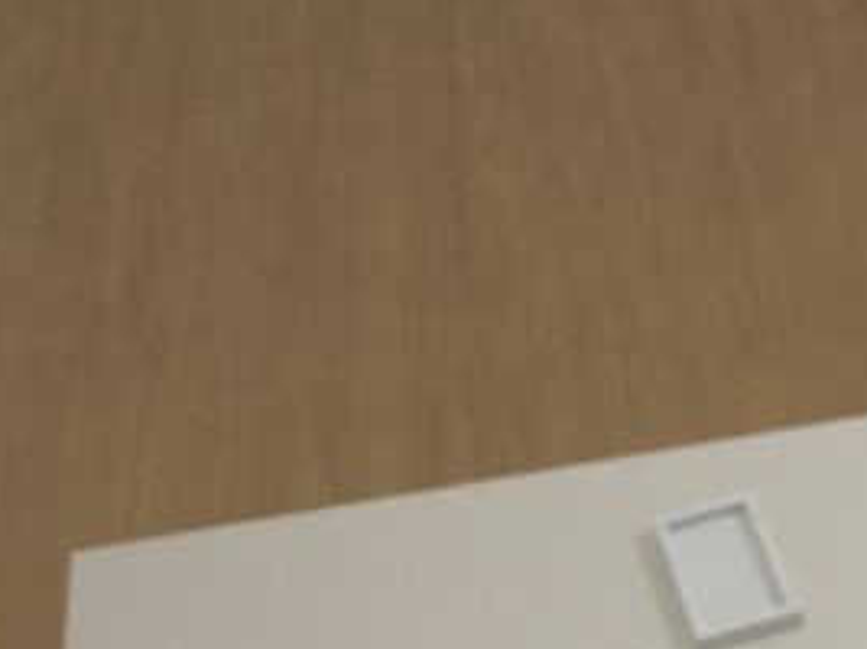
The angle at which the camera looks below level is 44 degrees.
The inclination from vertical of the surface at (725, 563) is 90 degrees.
